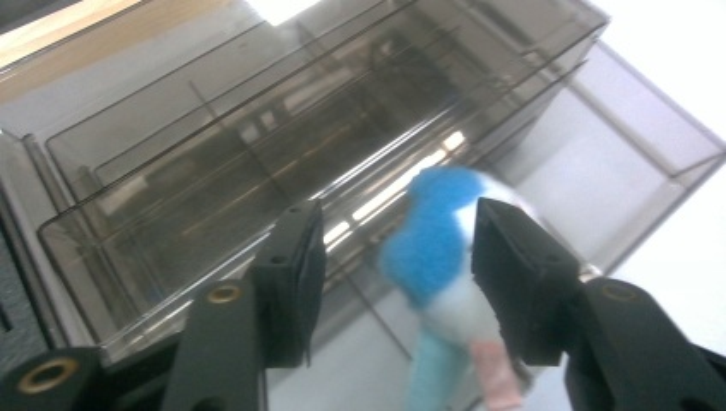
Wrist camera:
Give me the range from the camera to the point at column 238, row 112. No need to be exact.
26 centimetres
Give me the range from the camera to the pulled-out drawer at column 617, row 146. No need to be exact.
25 centimetres
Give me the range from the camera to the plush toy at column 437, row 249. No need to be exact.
11 centimetres
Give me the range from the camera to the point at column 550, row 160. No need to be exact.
25 centimetres
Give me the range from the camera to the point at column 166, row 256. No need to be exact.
23 centimetres
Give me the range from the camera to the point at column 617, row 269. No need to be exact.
22 centimetres
